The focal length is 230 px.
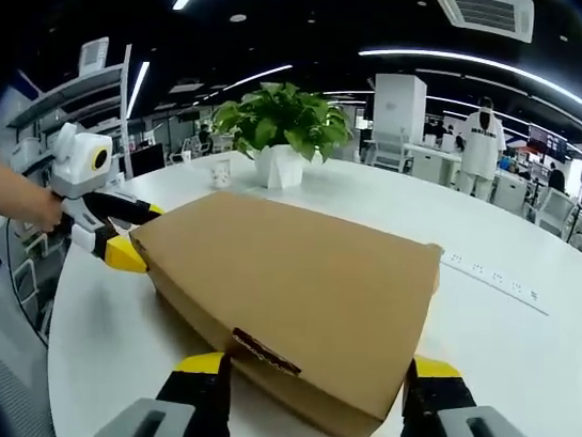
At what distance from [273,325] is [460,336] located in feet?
0.704

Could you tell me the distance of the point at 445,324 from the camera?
0.186 m

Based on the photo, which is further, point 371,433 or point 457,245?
point 457,245

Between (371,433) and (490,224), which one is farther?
(490,224)

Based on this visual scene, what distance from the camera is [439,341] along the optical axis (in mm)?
167

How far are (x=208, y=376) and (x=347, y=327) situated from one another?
6.9cm

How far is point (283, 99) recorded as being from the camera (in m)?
0.526

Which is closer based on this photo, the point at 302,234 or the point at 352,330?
the point at 352,330

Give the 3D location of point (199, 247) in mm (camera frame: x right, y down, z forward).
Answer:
(-74, 21, 171)

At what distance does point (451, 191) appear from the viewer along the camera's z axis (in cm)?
69.7

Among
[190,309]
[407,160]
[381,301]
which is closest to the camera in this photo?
[381,301]

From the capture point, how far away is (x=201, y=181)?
2.681 feet

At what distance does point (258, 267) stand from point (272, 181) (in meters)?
0.515

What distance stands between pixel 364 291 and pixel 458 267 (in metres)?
0.276

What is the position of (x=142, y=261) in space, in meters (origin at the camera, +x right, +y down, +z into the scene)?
(-0.142, 0.034, 0.178)

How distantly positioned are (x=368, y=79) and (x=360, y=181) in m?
5.654

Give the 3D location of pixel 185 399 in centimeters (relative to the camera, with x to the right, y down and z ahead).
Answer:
(-4.2, 6.3, 5.6)

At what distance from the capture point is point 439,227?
41.3cm

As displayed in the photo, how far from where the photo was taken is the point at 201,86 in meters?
5.205

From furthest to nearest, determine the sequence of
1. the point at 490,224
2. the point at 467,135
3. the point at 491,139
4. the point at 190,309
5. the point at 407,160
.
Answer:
the point at 407,160 → the point at 467,135 → the point at 491,139 → the point at 490,224 → the point at 190,309

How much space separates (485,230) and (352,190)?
1.259 feet

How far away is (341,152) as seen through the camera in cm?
527.3

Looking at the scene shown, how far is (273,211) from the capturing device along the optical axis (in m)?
0.225
